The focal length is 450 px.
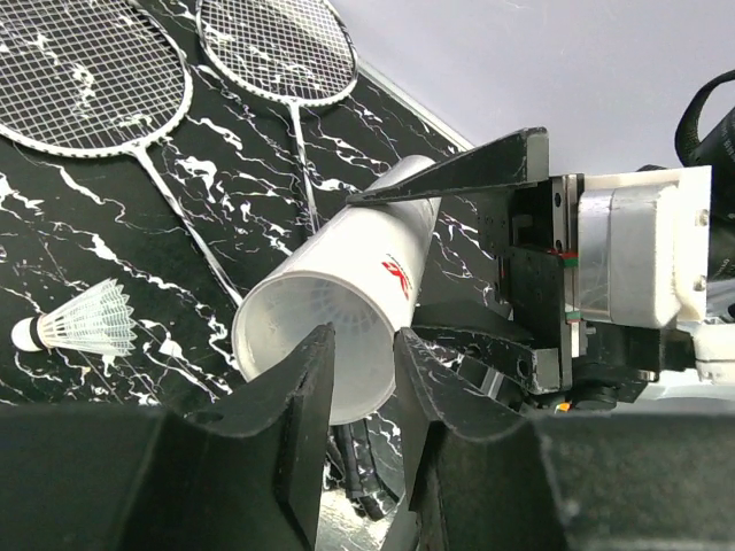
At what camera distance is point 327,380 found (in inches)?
4.96

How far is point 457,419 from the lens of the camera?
0.075 meters

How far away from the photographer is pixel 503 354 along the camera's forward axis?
21.1 centimetres

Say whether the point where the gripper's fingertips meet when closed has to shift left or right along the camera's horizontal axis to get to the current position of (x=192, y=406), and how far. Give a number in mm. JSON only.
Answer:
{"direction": "left", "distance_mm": 150}

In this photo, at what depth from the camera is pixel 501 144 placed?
18.7 centimetres

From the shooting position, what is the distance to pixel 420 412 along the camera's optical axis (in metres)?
0.082

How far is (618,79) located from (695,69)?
0.075 meters

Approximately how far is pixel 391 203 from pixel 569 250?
111mm

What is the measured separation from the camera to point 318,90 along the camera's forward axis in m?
0.552

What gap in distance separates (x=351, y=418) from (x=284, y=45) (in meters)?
0.531

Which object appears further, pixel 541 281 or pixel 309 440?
pixel 541 281

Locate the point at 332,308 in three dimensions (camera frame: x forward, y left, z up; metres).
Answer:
(0.205, 0.017, -0.013)

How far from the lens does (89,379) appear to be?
0.361 metres

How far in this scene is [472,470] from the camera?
48 mm

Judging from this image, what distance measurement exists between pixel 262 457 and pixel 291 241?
0.427 meters

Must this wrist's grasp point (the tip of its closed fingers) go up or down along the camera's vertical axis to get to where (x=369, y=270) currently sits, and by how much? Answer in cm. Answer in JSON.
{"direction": "up", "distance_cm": 2.3}

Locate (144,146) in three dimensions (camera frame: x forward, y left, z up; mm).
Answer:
(437, 221, 131)

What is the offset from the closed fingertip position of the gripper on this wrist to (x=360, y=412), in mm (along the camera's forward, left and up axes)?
(21, 2, -31)

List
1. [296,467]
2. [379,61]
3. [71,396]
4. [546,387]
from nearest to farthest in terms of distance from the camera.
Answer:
[296,467] → [546,387] → [71,396] → [379,61]

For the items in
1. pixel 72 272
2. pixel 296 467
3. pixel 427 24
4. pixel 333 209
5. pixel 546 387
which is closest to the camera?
pixel 296 467

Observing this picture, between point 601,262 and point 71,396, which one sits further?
point 71,396

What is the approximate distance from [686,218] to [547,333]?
8.6 centimetres

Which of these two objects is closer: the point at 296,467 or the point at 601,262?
the point at 296,467

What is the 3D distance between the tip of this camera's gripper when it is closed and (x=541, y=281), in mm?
97

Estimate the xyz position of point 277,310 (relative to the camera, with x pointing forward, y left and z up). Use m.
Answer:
(0.186, 0.038, -0.013)

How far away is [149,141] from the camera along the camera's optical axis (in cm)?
44.3

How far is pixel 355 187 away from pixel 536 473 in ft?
1.665
